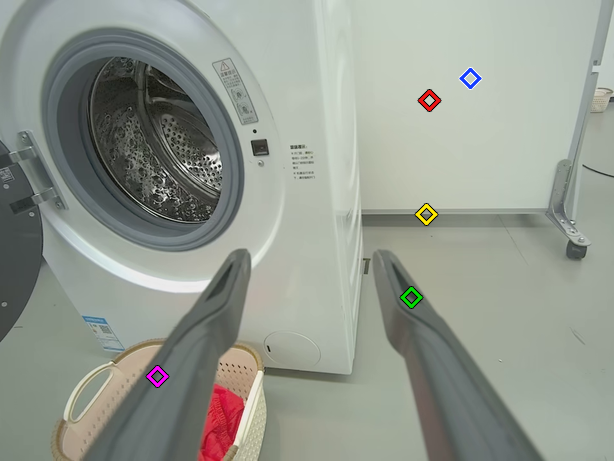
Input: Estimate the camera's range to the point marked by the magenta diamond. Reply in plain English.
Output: It's about 6.2 cm away.
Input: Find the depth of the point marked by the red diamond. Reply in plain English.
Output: It's roughly 90.1 cm from the lens.
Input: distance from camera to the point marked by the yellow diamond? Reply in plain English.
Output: 106.2 cm from the camera.
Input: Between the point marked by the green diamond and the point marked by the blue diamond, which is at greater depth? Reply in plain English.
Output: The point marked by the blue diamond sits farther back.
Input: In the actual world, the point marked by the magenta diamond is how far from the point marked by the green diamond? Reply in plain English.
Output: Close to 6.9 cm.
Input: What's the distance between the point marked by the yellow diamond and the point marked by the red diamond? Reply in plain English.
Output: About 35.4 cm, straight-line.
